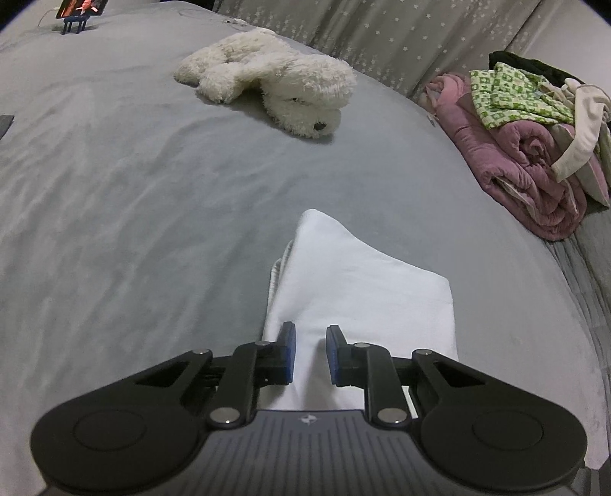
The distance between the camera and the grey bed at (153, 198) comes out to 19.0 centimetres.
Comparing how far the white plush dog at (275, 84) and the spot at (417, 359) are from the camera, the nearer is the spot at (417, 359).
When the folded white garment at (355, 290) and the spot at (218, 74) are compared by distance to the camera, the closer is the folded white garment at (355, 290).
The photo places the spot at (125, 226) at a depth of 16.5 centimetres.
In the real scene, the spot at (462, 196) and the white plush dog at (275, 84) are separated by 44.4 centimetres, point to point.
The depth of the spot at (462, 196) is 53.5 centimetres.
